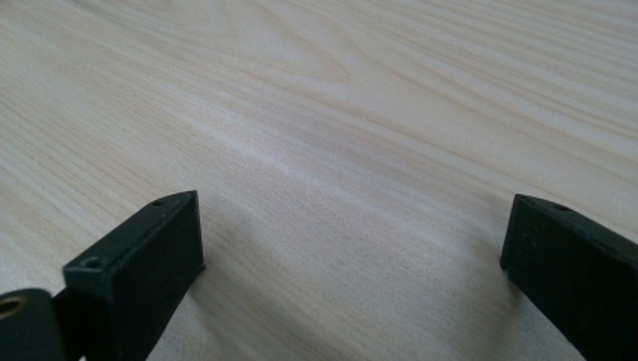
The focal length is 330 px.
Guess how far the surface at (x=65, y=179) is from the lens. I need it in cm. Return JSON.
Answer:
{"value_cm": 11.2}
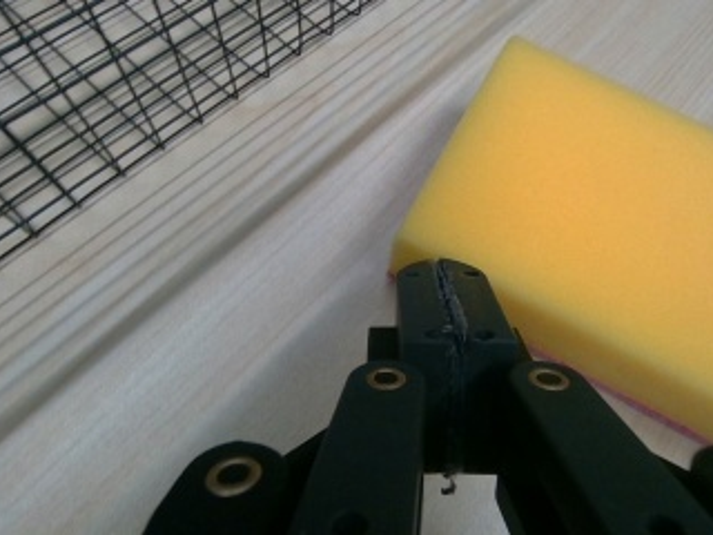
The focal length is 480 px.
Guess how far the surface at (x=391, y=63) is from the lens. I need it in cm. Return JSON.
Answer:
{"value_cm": 16.1}
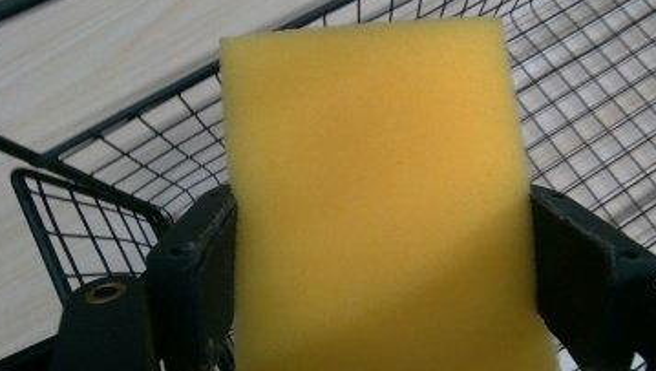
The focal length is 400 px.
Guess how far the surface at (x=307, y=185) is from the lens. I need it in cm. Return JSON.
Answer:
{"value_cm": 8.1}
